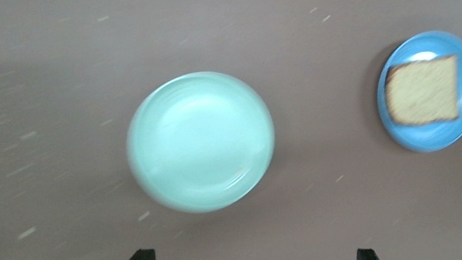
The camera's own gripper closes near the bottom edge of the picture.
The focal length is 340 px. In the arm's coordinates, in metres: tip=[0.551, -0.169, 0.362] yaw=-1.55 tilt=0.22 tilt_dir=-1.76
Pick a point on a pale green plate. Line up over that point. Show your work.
Pale green plate: at (201, 134)
Going straight down, the gripper lands at: (220, 138)
Offset right in the image: about -0.027 m
Offset up in the image: about 0.007 m
Image right, in the arm's axes = (cos(yaw), sin(yaw)) = (cos(-1.55), sin(-1.55)) = (0.021, -1.000)
Image up, in the arm's axes = (-sin(yaw), cos(yaw)) = (1.000, 0.021)
Move = offset right * image right + offset up * image up = -0.027 * (0.021, -1.000) + 0.007 * (1.000, 0.021) = (0.006, 0.027) m
Goal = tip + move = (0.551, -0.169) + (0.006, 0.027) = (0.557, -0.142) m
Length of the move = sqrt(0.006^2 + 0.027^2) = 0.028 m
Lined up already (within 0.02 m)? 0.028 >= 0.02, so no
